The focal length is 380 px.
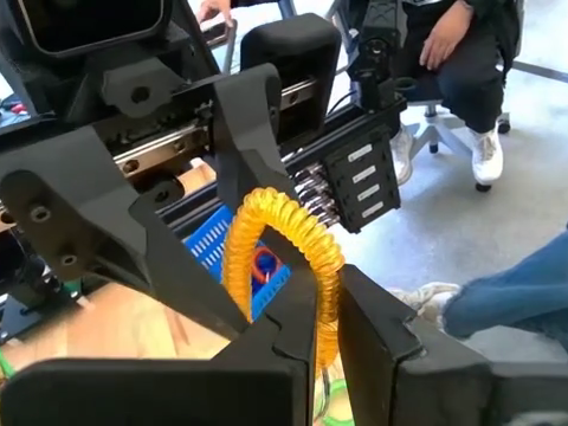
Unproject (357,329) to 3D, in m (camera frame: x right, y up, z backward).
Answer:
(0.015, -0.024, -0.078)

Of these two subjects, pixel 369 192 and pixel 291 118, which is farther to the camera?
pixel 369 192

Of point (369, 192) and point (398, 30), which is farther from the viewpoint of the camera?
point (369, 192)

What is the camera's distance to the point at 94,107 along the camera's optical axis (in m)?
0.138

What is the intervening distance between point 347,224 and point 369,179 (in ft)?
0.303

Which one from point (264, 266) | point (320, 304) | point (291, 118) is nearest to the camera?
point (320, 304)

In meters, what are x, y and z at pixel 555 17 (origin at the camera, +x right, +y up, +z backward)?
(1.634, 1.179, -2.273)

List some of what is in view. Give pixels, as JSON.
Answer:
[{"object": "yellow ring", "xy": [283, 253]}]

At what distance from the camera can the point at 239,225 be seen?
111 mm

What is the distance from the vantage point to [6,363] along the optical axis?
0.439 metres

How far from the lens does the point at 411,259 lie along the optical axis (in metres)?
1.391

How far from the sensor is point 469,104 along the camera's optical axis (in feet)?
3.897

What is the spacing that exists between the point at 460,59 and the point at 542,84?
1.074 meters

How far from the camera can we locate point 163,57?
5.78 inches

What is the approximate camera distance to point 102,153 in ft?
0.386

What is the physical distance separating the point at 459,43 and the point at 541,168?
70.8 cm

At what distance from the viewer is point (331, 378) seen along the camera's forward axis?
0.366 metres

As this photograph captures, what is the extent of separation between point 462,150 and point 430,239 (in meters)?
0.403
